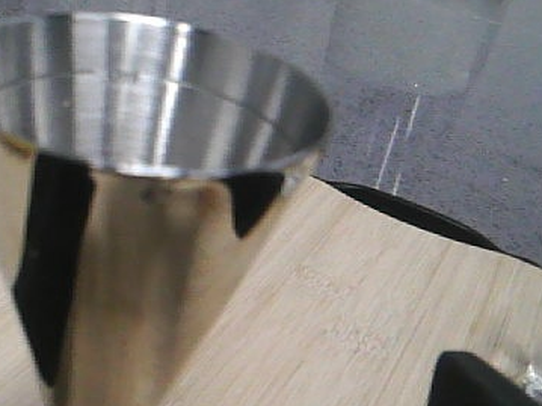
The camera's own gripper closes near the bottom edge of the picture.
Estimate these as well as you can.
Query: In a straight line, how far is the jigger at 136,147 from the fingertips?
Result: about 4.1 centimeters
